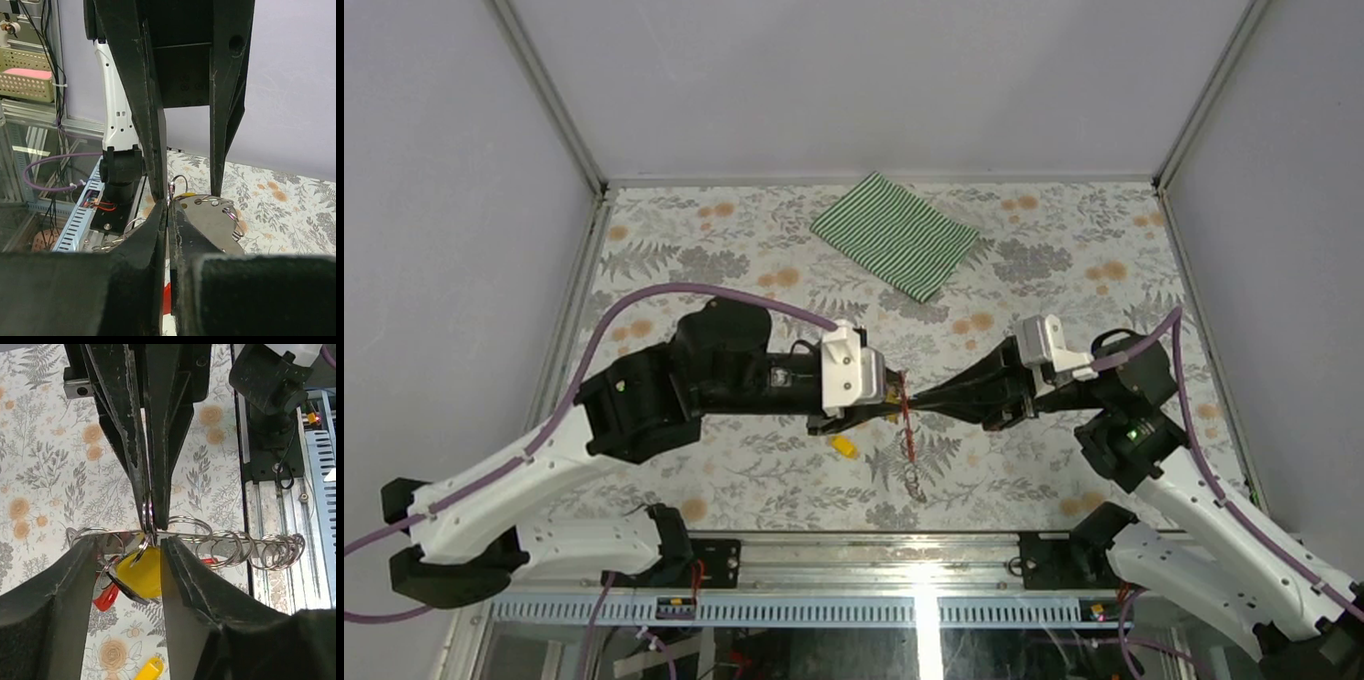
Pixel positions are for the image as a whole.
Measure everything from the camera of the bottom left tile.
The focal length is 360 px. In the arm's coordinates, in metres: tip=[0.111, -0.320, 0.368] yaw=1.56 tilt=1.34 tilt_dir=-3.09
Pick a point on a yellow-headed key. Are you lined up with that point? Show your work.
Yellow-headed key: pixel (142, 572)
Going straight down, the gripper lands at: (131, 550)
Gap right in the image ≈ 0.003 m
Gap up in the image ≈ -0.008 m
Image right, in the arm's axes = (cos(yaw), sin(yaw)) = (cos(1.56), sin(1.56)) = (0.011, 1.000)
Image up, in the arm's axes = (-sin(yaw), cos(yaw)) = (-1.000, 0.011)
Move = gap right · image right + gap up · image up = 0.003 · (0.011, 1.000) + (-0.008) · (-1.000, 0.011) = (0.008, 0.003) m
Target = tip + move = (0.111, -0.320) + (0.008, 0.003) = (0.119, -0.317) m
Distance to move = √(0.008² + 0.003²) = 0.009 m
Lined up (within 0.02 m)? 0.009 < 0.02, so yes
